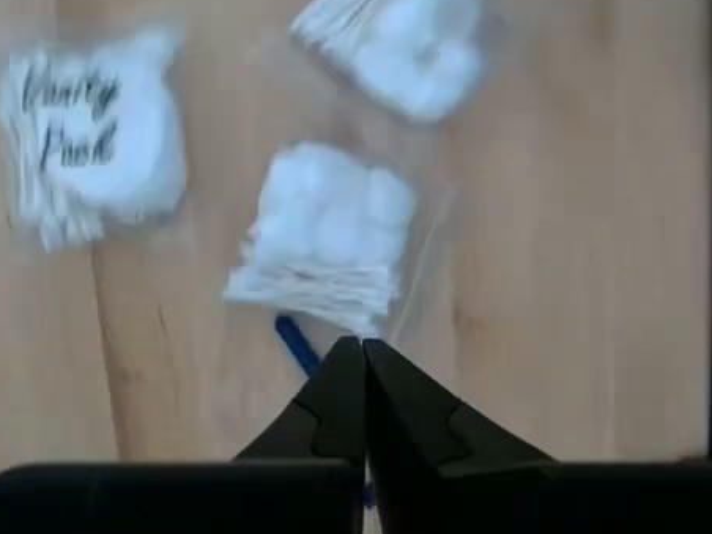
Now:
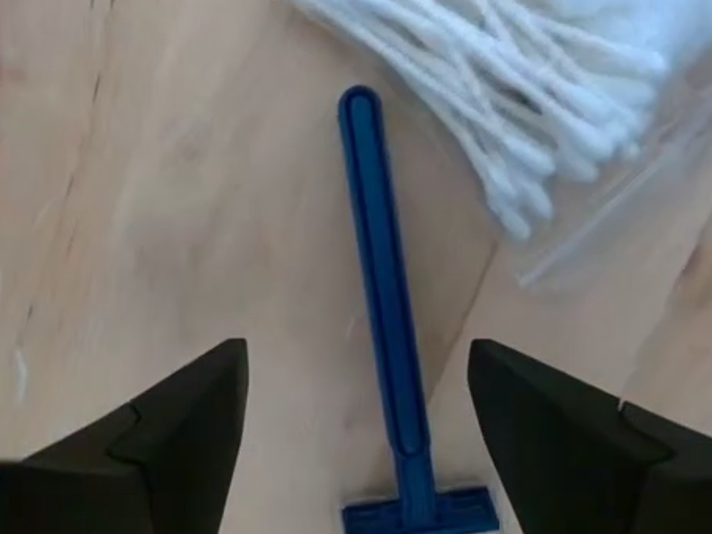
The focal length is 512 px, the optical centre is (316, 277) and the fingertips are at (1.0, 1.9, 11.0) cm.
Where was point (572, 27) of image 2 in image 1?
[346, 267]
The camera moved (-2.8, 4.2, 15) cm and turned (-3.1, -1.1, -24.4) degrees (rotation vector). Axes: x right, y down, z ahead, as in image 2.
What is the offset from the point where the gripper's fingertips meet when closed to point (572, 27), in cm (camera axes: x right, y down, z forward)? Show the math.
In image 1: (346, 267)
Lens distortion: small
Without the rotation = (346, 267) rotated by (3.1, 1.1, 24.4) degrees = (363, 255)
Parallax in y = 255 - 27 = 228 px
Pixels from centre = 255 - 277 = -22 px
Depth = (focal length * move down - pixels from centre * move ahead) / parallax = (512 * 4.2 - (-22) * 15) / 228 = (2150.4 - (-330)) / 228 = 2480.4 / 228 = 10.9 cm
Right of the camera = (x - centre x) * depth / focal length = (572 - 316) * 10.9 / 512 = 5.5 cm
Down from the camera = (y - centre y) * depth / focal length = (27 - 277) * 10.9 / 512 = -5.3 cm
From the fingertips = (right, down, depth) - fingertips = (5.5, -5.3, 10.9) - (1.0, 1.9, 11.0) = (4.5, -7.2, -0.1) cm
Between the fingers? no
